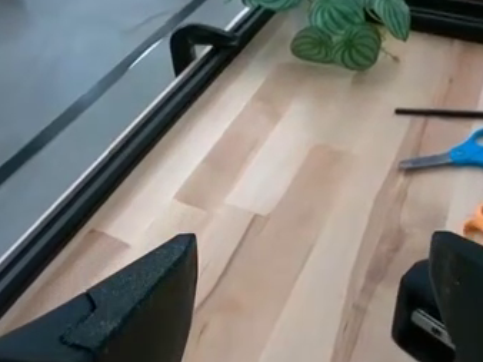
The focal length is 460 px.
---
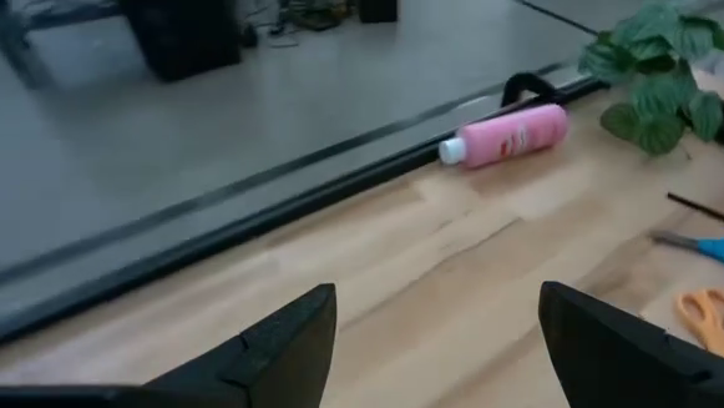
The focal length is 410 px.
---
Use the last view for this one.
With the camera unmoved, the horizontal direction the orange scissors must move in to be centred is left.
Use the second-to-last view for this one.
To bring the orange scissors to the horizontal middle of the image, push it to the left.
